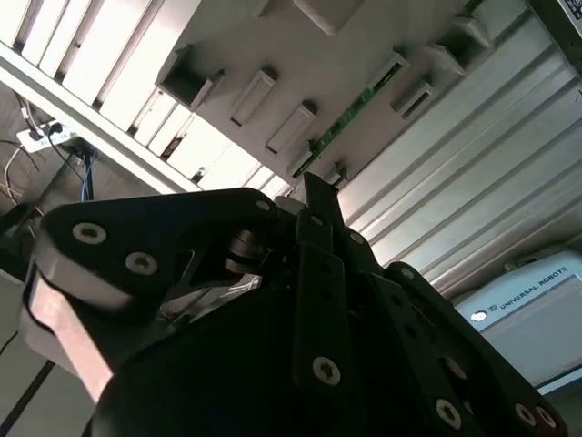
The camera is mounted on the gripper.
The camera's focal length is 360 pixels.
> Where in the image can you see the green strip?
(350, 117)
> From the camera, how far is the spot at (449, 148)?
14.1 inches
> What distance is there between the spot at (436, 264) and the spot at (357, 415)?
15.8 inches
